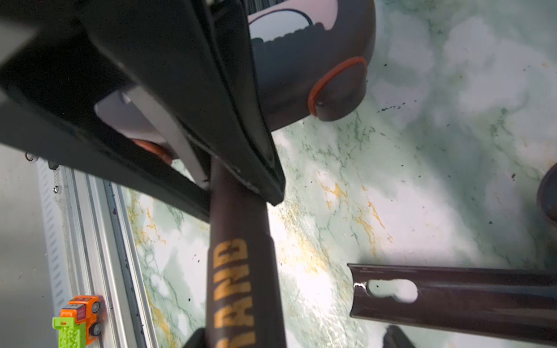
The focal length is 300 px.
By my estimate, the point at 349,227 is eight inches from the camera.
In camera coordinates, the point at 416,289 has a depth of seven inches.
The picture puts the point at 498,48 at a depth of six inches.
